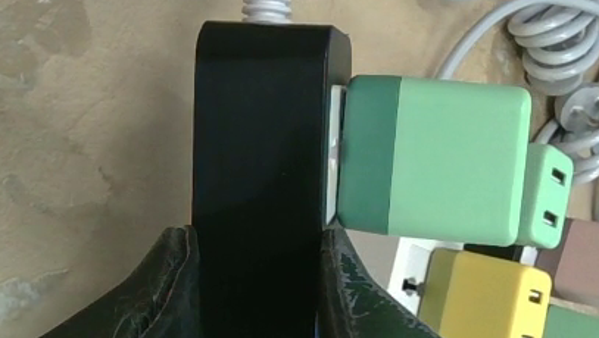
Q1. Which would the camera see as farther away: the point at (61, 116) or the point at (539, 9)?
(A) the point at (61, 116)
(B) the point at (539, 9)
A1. (B) the point at (539, 9)

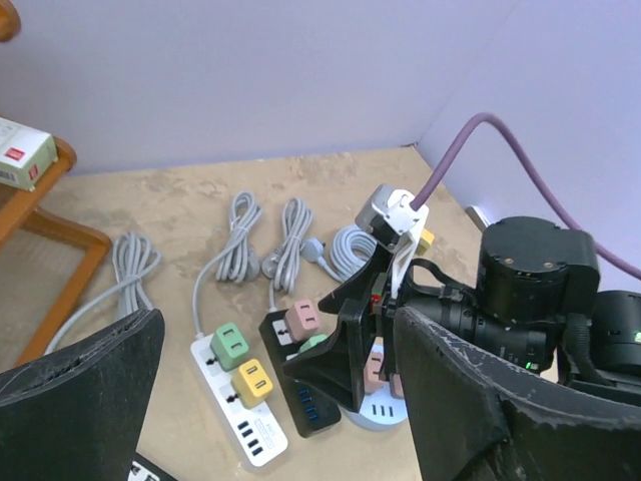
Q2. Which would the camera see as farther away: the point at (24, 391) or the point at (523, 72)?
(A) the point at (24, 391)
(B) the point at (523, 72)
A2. (B) the point at (523, 72)

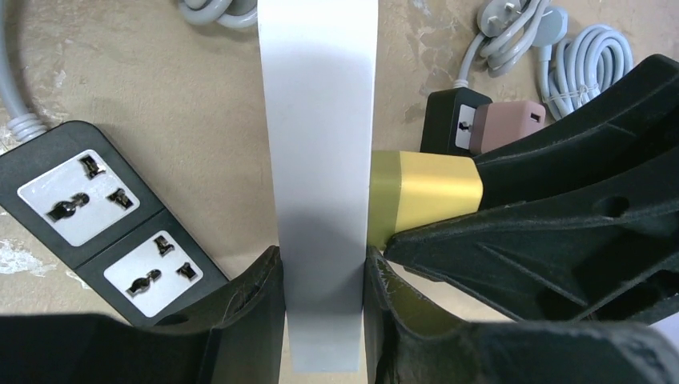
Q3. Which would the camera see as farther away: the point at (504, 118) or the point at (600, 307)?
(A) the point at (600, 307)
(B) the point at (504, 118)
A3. (B) the point at (504, 118)

